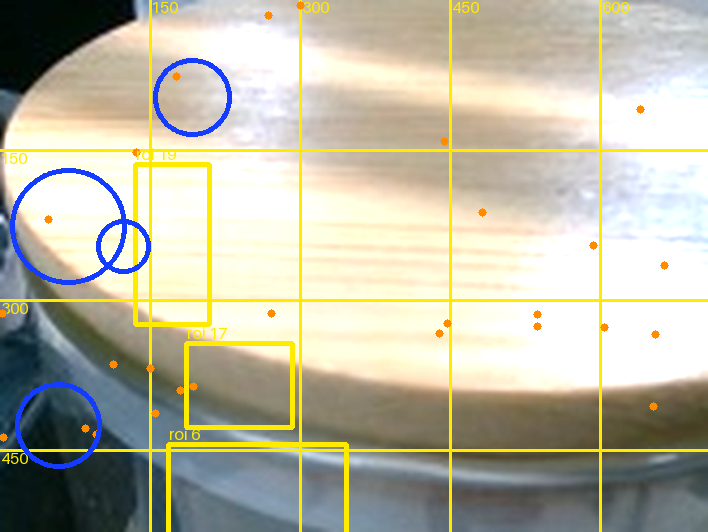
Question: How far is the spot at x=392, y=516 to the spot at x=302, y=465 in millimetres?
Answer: ~5mm

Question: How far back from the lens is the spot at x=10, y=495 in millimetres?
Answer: ~70mm

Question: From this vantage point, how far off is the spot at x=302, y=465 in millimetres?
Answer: ~47mm

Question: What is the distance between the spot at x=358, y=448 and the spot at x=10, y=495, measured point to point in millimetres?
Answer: ~37mm

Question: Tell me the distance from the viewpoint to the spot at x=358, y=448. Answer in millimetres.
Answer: ~46mm

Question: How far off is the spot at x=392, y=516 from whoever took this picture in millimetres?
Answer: ~48mm

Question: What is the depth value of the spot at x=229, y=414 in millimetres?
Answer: ~47mm

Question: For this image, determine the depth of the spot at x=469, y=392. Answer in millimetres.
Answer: ~44mm

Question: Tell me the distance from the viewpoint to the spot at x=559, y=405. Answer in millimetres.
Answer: ~44mm

